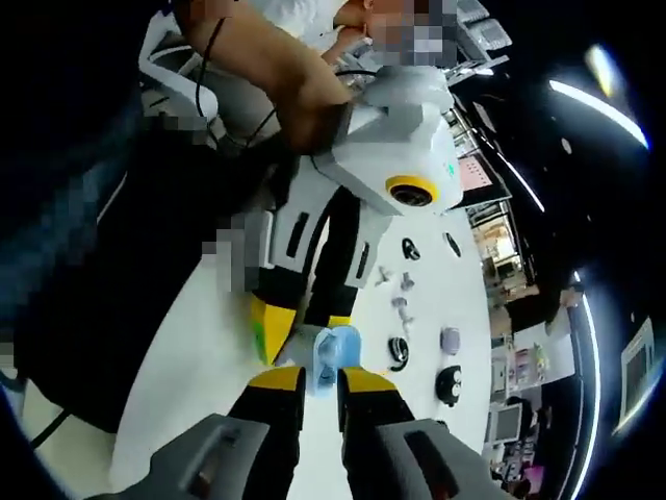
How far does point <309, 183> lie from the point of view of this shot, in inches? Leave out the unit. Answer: 5
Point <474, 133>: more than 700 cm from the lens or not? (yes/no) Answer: No.
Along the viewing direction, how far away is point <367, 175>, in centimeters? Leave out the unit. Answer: 10
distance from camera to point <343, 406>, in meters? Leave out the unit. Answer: 0.08
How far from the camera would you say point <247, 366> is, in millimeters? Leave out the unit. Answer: 130
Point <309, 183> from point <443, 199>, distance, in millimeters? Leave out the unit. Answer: 74
